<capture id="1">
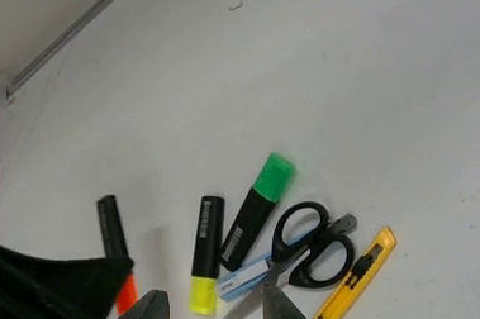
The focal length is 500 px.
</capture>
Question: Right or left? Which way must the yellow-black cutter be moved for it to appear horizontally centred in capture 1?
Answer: Left

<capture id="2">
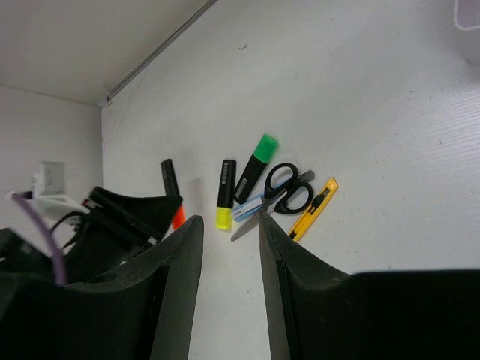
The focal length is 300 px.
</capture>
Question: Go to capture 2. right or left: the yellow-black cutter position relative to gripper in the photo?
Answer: Right

